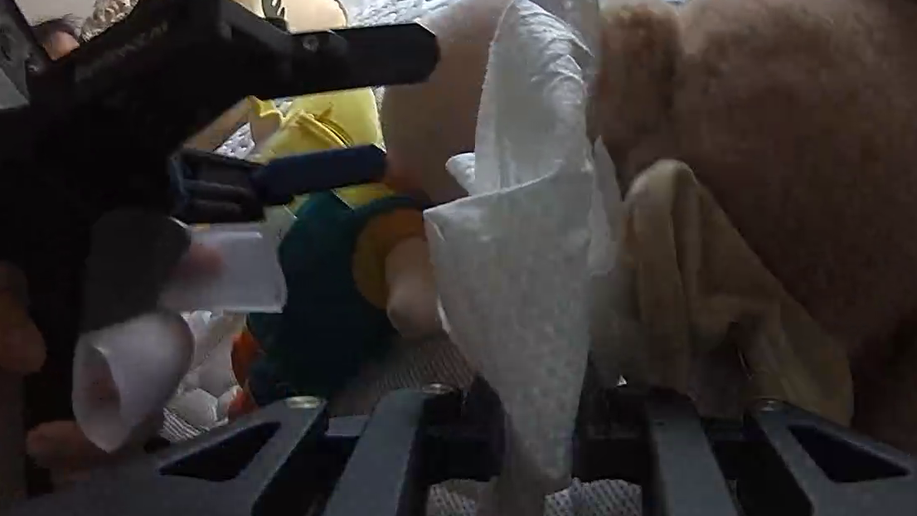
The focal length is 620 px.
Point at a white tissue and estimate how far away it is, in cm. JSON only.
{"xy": [528, 229], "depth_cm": 10.3}
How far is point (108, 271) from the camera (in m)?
0.165
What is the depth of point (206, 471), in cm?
6.8
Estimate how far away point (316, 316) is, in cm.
29.9
